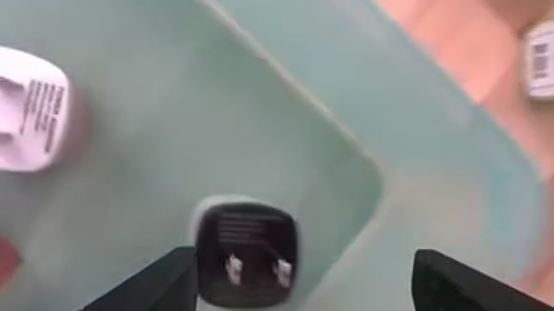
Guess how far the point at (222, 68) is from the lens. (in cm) Its depth is about 17.1 centimeters.
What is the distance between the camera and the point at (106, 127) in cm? It's about 16.4 centimeters away.
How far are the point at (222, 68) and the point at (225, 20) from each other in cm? About 1.6 centimeters apart.
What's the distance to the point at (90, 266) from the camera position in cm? 16.3 centimeters or so.
